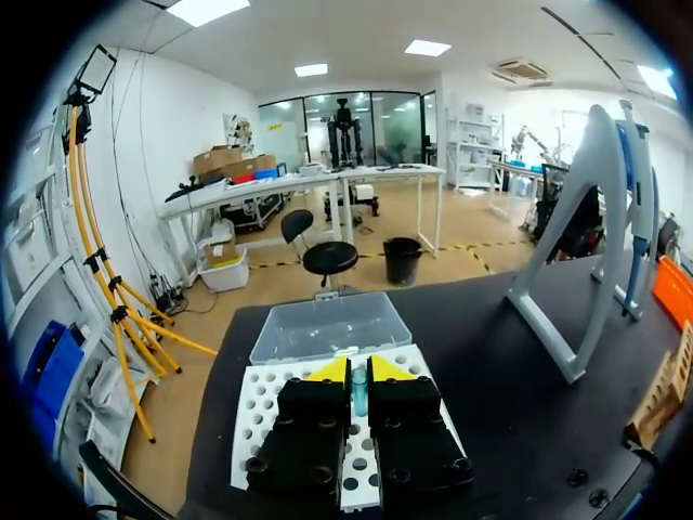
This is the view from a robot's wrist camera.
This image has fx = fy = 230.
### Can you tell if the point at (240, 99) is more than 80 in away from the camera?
yes

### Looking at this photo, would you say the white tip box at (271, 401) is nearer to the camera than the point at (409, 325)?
yes

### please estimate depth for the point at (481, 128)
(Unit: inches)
136.6 in

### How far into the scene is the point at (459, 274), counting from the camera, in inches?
66.3 in

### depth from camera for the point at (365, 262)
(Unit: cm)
193.6 cm

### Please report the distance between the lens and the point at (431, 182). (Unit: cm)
466.2 cm

